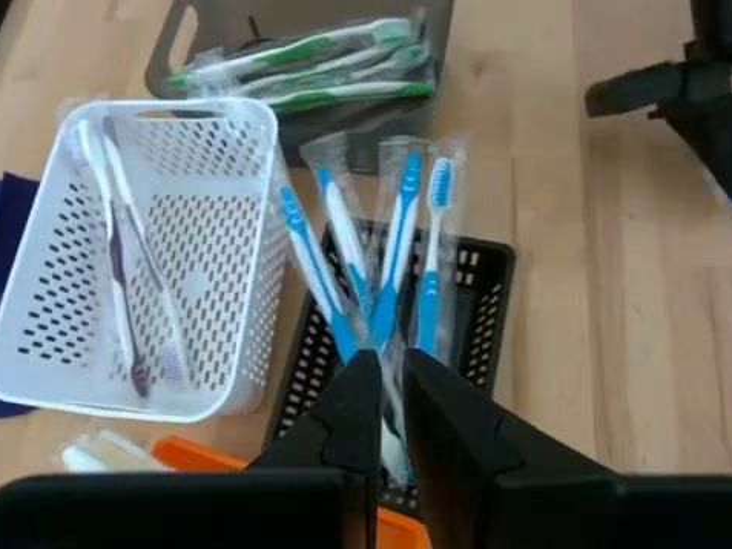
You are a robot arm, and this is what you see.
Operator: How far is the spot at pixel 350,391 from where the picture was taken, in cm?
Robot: 8 centimeters.
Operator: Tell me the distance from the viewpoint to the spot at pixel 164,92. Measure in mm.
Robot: 326 millimeters.
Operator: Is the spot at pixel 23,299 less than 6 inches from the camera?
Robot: No.
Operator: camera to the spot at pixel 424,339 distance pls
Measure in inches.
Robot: 11 inches.
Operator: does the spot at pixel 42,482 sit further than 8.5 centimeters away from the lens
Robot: No.
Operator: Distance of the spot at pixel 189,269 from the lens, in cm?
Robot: 36 centimeters.
